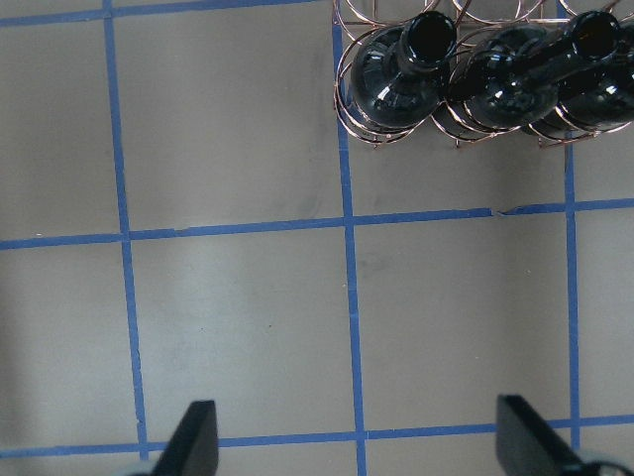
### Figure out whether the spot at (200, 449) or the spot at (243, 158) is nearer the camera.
The spot at (200, 449)

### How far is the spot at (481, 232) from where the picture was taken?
19.4 inches

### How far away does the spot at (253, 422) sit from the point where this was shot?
20.2 inches

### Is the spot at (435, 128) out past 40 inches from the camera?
No

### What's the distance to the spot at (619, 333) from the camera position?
19.6 inches

